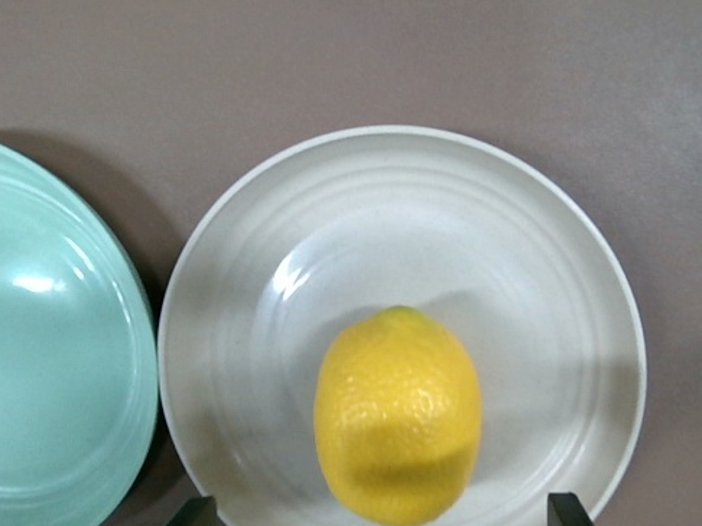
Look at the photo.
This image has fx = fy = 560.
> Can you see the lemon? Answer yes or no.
Yes.
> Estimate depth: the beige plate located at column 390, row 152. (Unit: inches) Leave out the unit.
9
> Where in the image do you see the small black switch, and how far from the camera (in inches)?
No small black switch in this image.
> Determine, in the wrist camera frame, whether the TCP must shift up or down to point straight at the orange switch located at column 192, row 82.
Not visible.
